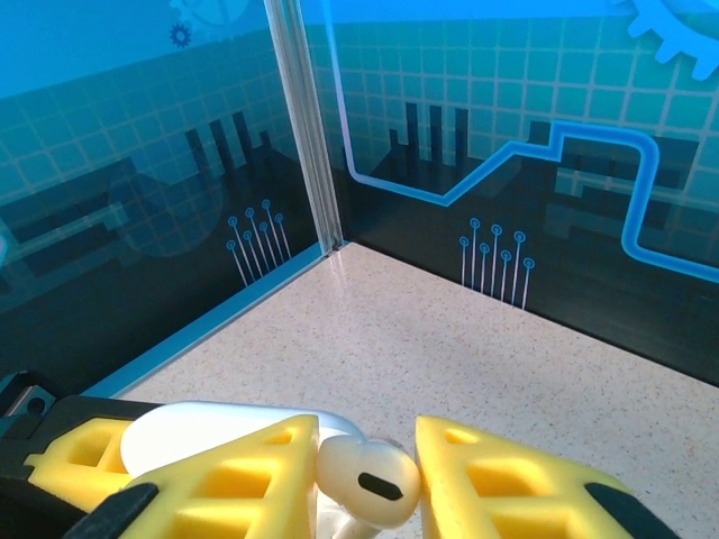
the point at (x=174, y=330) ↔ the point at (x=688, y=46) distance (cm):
79
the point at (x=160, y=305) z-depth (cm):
74
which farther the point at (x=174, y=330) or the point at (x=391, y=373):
point at (x=174, y=330)
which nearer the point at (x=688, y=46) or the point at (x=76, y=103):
point at (x=688, y=46)
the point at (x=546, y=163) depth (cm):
55
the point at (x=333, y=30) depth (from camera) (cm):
68
